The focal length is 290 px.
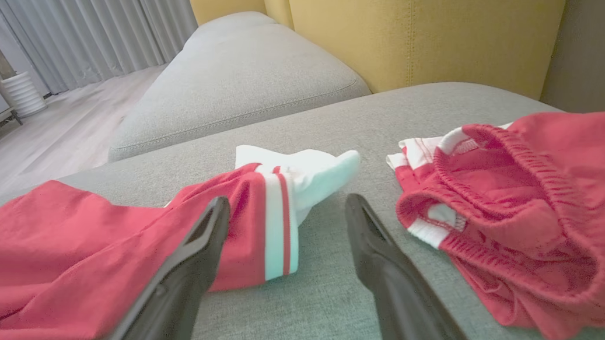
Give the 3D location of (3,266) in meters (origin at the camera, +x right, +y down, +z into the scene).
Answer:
(-0.184, 0.059, 0.157)

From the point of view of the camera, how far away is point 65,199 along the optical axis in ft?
0.642

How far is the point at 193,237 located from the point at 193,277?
15 mm

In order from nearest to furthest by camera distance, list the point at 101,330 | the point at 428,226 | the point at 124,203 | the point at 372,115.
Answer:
the point at 101,330, the point at 428,226, the point at 124,203, the point at 372,115

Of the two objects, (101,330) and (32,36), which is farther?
(32,36)

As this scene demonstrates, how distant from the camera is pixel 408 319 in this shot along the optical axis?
63 mm

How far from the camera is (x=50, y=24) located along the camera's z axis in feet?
9.441

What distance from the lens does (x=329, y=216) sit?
0.665ft

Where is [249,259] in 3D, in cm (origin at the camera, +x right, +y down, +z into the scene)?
(-2.7, 4.6, 14.5)

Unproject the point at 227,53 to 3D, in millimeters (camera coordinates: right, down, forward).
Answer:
(-228, -350, 867)

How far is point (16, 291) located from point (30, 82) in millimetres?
3486

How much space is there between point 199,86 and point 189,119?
132mm

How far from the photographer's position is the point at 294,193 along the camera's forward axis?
0.156 meters

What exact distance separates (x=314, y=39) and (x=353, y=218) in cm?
104.4

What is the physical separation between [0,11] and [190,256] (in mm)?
4397

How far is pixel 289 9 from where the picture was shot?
1480 mm

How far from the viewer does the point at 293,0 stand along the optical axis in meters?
1.276

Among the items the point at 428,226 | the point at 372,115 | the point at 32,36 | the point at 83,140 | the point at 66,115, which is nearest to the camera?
the point at 428,226

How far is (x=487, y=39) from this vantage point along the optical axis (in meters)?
0.495

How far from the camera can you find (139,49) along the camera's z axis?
3.192 metres

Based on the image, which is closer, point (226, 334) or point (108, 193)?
point (226, 334)

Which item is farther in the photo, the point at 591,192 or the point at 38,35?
the point at 38,35

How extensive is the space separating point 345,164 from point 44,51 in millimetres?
4238
